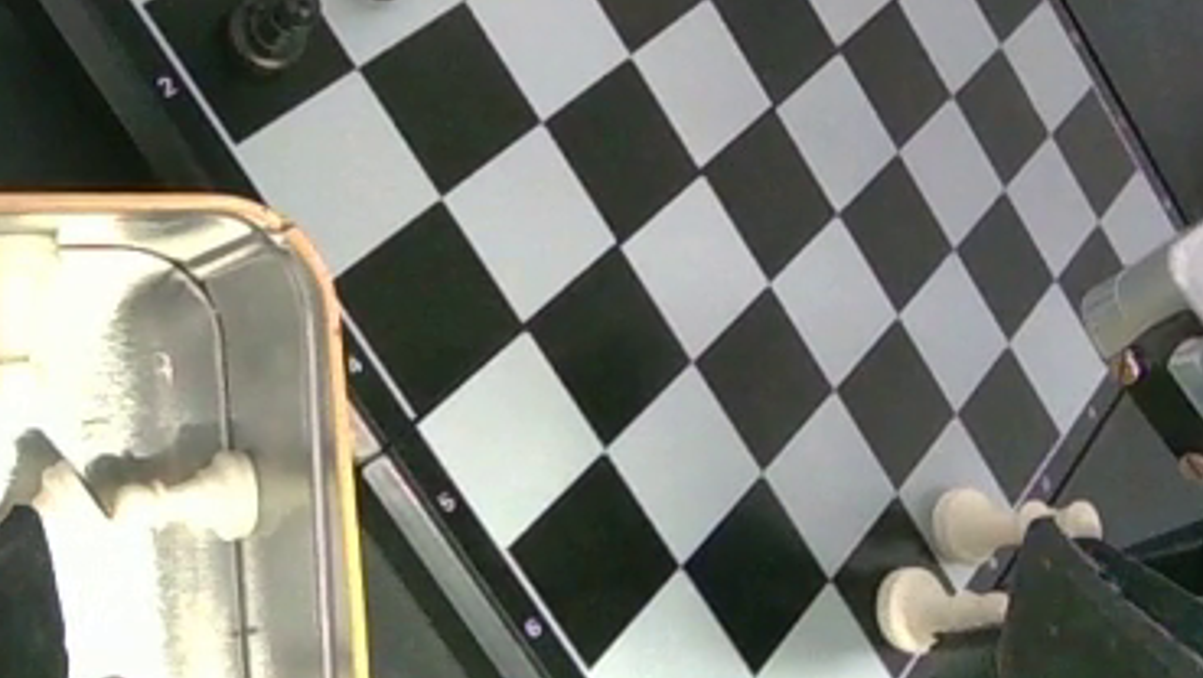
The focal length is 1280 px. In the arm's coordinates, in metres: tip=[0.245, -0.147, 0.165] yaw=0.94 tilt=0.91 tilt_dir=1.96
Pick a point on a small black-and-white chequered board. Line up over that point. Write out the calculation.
Small black-and-white chequered board: at (725, 184)
Where the gripper would land: (38, 565)
Gap right in the picture ≈ 0.145 m
Gap up in the picture ≈ 0.088 m
Picture right, in the arm's axes = (cos(yaw), sin(yaw)) = (cos(0.94), sin(0.94)) = (0.590, 0.808)
Picture up, in the arm's axes = (-sin(yaw), cos(yaw)) = (-0.808, 0.590)
Move = gap right · picture right + gap up · picture up = 0.145 · (0.590, 0.808) + 0.088 · (-0.808, 0.590) = (0.014, 0.169) m
Goal = tip + move = (0.245, -0.147) + (0.014, 0.169) = (0.259, 0.022) m
Distance to move = √(0.014² + 0.169²) = 0.170 m
Lined up before the move (within 0.02 m)? 0.170 ≥ 0.02, so no
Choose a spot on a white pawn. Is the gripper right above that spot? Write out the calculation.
White pawn: at (920, 611)
Where the gripper would land: (38, 565)
Gap right in the picture ≈ 0.195 m
Gap up in the picture ≈ -0.011 m
Picture right, in the arm's axes = (cos(yaw), sin(yaw)) = (cos(0.94), sin(0.94)) = (0.590, 0.808)
Picture up, in the arm's axes = (-sin(yaw), cos(yaw)) = (-0.808, 0.590)
Move = gap right · picture right + gap up · picture up = 0.195 · (0.590, 0.808) + (-0.011) · (-0.808, 0.590) = (0.124, 0.151) m
Goal = tip + move = (0.245, -0.147) + (0.124, 0.151) = (0.369, 0.004) m
Distance to move = √(0.124² + 0.151²) = 0.195 m
Lined up (within 0.02 m)? 0.195 ≥ 0.02, so no
